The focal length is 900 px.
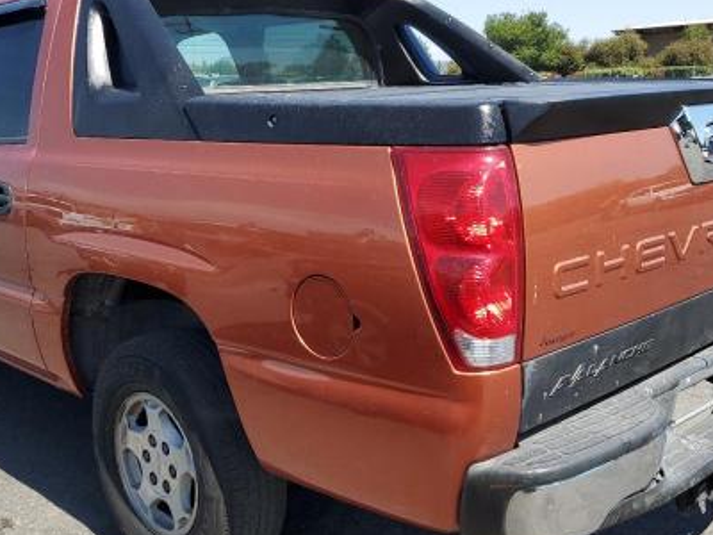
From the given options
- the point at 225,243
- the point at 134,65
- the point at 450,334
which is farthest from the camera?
the point at 134,65

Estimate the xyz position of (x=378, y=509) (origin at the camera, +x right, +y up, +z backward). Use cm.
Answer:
(5, -58, -217)

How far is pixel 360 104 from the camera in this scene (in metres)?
2.09

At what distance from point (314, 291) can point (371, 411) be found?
1.02ft

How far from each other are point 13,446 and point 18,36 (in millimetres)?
1785

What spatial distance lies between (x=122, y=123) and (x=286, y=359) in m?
1.00

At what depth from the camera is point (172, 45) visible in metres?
2.74

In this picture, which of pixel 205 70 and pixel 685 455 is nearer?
pixel 685 455

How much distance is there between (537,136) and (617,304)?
513 millimetres

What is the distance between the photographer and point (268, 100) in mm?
2299

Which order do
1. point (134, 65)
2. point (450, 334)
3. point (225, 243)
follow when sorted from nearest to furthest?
point (450, 334) → point (225, 243) → point (134, 65)

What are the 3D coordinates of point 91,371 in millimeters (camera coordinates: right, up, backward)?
(-949, -374, -3164)

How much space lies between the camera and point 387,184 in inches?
78.2

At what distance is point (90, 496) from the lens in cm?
344

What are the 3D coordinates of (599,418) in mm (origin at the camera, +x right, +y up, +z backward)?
(585, -364, -2198)

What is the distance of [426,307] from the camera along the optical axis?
1.95m

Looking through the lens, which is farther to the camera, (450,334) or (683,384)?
(683,384)

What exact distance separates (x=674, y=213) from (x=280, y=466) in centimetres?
122

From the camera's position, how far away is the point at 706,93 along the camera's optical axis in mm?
2487

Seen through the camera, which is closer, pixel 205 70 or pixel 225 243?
pixel 225 243

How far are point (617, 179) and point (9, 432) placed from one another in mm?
3085

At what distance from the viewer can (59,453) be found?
12.6 ft

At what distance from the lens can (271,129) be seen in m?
2.24
